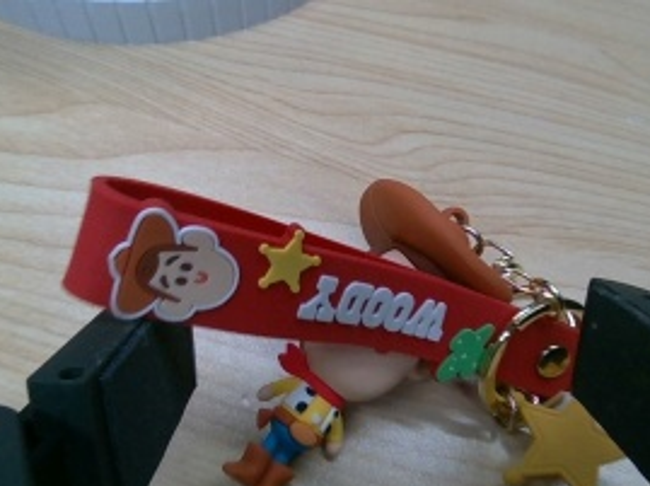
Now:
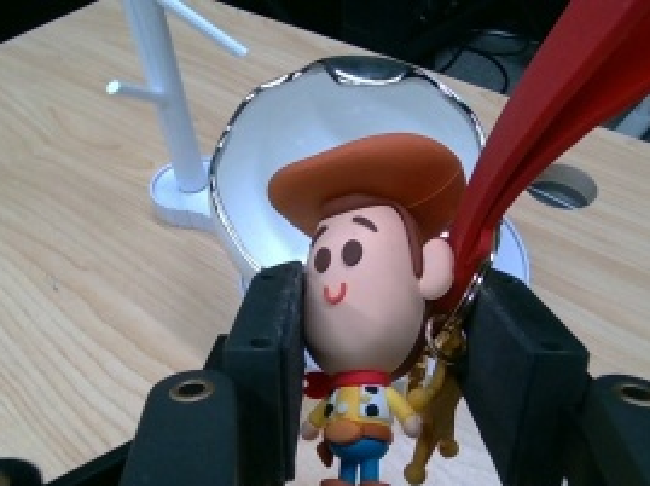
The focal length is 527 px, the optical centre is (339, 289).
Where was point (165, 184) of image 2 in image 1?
out of view
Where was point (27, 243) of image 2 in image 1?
out of view
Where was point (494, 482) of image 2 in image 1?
[354, 104]
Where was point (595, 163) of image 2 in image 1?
out of view
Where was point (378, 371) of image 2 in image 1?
moved
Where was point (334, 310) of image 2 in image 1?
moved
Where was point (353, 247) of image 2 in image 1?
moved
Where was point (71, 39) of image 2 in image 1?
out of view
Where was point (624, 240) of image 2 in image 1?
out of view
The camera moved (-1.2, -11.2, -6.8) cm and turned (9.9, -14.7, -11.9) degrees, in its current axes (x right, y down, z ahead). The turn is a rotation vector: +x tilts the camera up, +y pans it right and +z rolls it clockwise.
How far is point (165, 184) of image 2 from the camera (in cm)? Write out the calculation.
In image 1: out of view, so can't triangulate
Depth by eye ~ 36.0 cm
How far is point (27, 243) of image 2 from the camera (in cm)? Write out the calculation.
In image 1: out of view, so can't triangulate
Depth by eye ~ 34.7 cm
